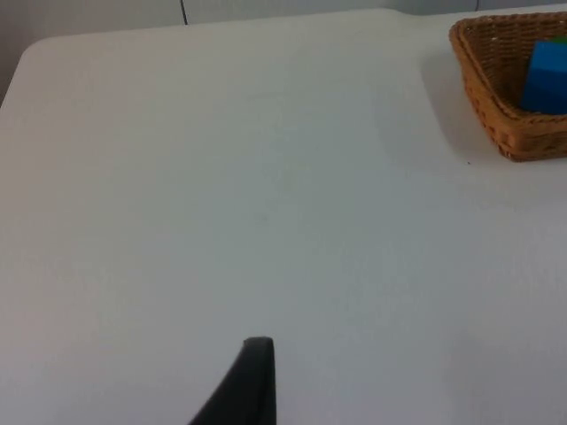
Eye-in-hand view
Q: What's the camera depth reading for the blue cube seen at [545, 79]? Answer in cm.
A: 53.6 cm
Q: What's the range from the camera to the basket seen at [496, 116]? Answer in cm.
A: 49.8 cm
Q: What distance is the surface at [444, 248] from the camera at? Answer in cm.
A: 48.1 cm
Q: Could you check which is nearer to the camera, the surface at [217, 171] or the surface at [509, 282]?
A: The surface at [509, 282]
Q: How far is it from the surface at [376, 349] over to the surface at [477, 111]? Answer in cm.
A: 29.0 cm
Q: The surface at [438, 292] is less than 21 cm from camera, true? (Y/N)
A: N
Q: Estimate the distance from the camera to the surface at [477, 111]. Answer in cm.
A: 56.6 cm
